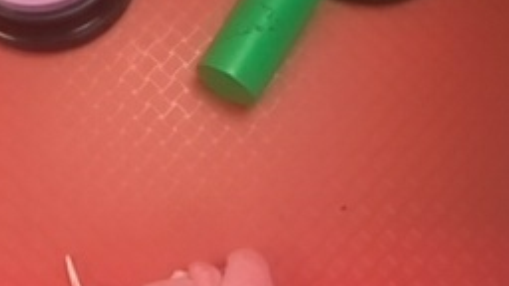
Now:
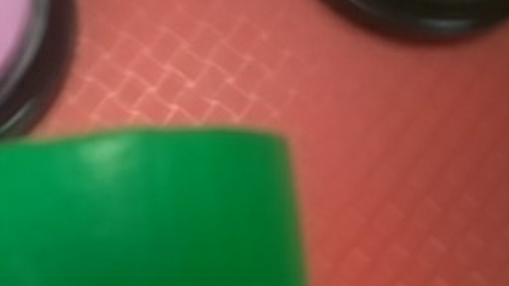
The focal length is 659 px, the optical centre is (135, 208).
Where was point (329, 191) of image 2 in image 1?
[293, 93]
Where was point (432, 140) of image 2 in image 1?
[364, 67]
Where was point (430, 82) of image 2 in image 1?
[366, 31]
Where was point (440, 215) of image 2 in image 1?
[365, 116]
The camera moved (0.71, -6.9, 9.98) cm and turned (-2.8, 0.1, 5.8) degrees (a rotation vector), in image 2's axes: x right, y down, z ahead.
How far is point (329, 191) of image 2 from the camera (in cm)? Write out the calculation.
In image 1: (293, 93)
Lens distortion: small
Without the rotation = (293, 93) rotated by (2.8, -0.1, -5.8) degrees = (279, 44)
Disparity in y = 44 − 191 = -147 px
Pixels from centre = 44 − 208 = -164 px
Depth = (focal length × move down − pixels from centre × move ahead) ÷ disparity = (659 × (-6.9) − (-164) × 9.98) ÷ (-147) = (-4547.1 − (-1636.72)) ÷ (-147) = -2910.38 ÷ (-147) = 19.8 cm
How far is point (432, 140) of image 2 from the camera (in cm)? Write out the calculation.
In image 1: (364, 67)
Lens distortion: small
Without the rotation = (364, 67) rotated by (2.8, -0.1, -5.8) degrees = (348, 10)
Disparity in y = 10 − 140 = -130 px
Pixels from centre = 10 − 208 = -198 px
Depth = (focal length × move down − pixels from centre × move ahead) ÷ disparity = (659 × (-6.9) − (-198) × 9.98) ÷ (-130) = (-4547.1 − (-1976.04)) ÷ (-130) = -2571.06 ÷ (-130) = 19.8 cm
